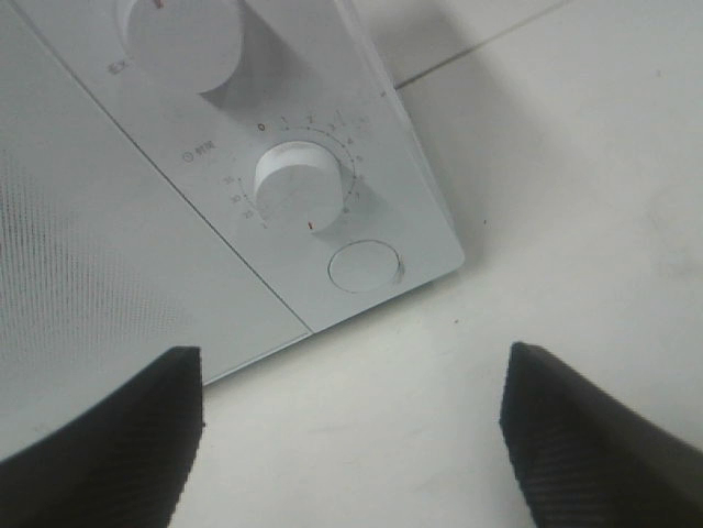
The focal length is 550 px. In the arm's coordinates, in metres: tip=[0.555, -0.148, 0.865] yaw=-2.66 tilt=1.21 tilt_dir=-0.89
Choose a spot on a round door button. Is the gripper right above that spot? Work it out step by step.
Round door button: pixel (365, 266)
Where the gripper would land: below the image
Offset right in the image ≈ -0.032 m
Offset up in the image ≈ 0.122 m
Image right, in the arm's axes = (cos(yaw), sin(yaw)) = (cos(-2.66), sin(-2.66)) = (-0.886, -0.463)
Image up, in the arm's axes = (-sin(yaw), cos(yaw)) = (0.463, -0.886)
Move = offset right × image right + offset up × image up = -0.032 × (-0.886, -0.463) + 0.122 × (0.463, -0.886) = (0.085, -0.093) m
Goal = tip + move = (0.555, -0.148) + (0.085, -0.093) = (0.640, -0.241) m
Distance to move = √(0.085² + (-0.093)²) = 0.126 m
Lined up (within 0.02 m)? 0.126 ≥ 0.02, so no
